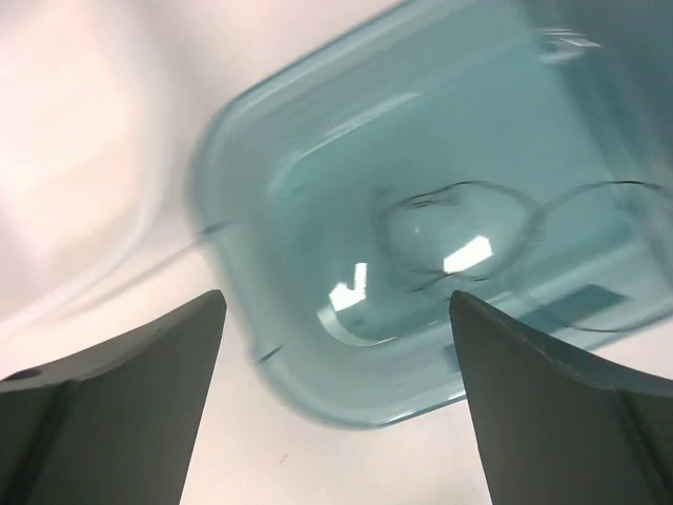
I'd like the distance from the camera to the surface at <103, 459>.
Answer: About 7.5 cm.
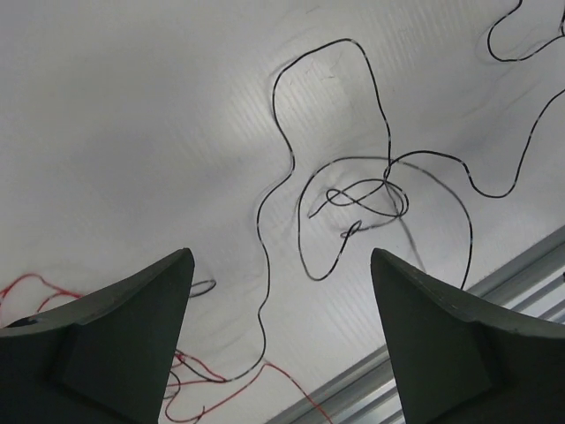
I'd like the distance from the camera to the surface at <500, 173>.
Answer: About 28.0 cm.
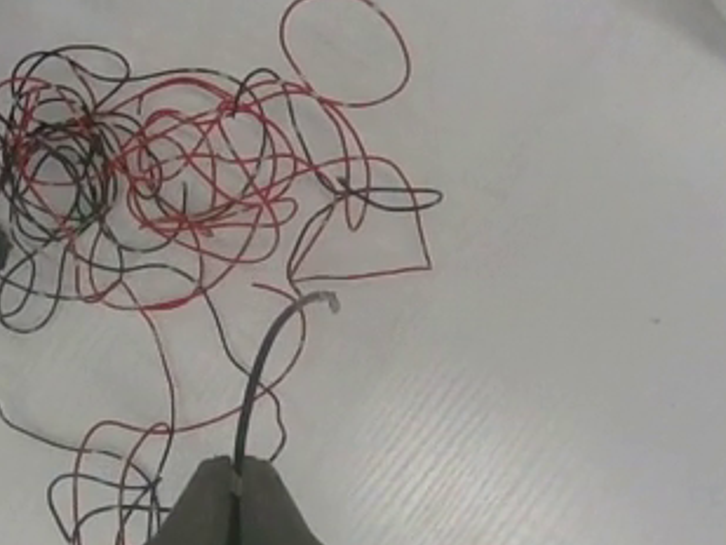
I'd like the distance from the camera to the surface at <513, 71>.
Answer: About 41.9 cm.
